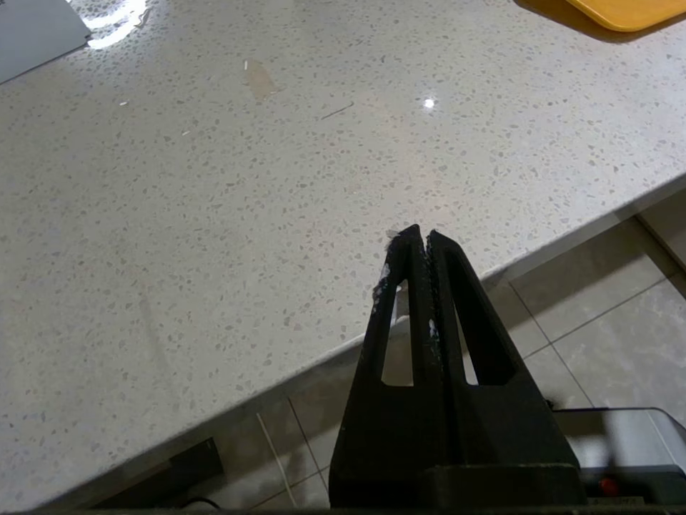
The real-world distance between pixel 10,283 and pixel 207,286 is approximately 4.7 in.
Relative to pixel 241,134, pixel 577,367 is further back by 29.2 in.
The camera sees pixel 207,286 at a depth of 11.0 in.
A string stretched from pixel 60,371 to pixel 43,274 would measure 2.5 in.
